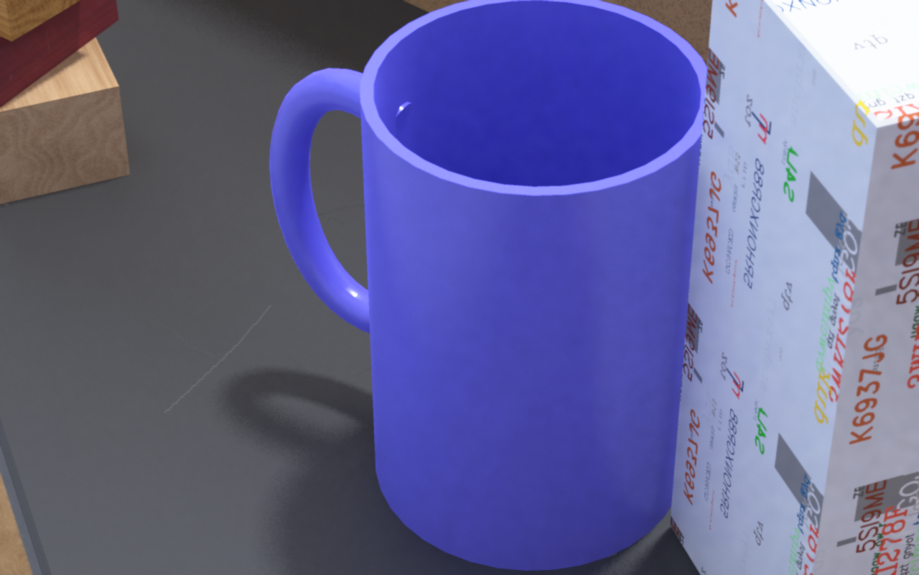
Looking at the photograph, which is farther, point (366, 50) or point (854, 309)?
point (366, 50)

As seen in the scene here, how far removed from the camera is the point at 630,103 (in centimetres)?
51.3

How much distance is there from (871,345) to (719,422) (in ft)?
0.244

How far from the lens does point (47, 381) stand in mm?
572

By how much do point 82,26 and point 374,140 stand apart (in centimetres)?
19.8

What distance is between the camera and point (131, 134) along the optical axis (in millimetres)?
658

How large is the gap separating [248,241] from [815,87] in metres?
0.254

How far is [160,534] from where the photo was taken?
0.529m

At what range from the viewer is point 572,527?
511 millimetres

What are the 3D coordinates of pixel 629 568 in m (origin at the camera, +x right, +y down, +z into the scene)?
(0.041, 0.067, 0.520)

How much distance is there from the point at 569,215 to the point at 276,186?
111 millimetres

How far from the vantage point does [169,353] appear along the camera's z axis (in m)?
0.581

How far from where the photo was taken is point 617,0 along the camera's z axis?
649mm

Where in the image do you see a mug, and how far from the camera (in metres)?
(515, 280), 0.462 metres

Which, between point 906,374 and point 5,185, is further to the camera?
point 5,185

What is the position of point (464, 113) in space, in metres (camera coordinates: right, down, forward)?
(0.001, -0.042, 0.521)

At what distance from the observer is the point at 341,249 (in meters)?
0.614

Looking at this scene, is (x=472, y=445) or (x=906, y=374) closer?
(x=906, y=374)
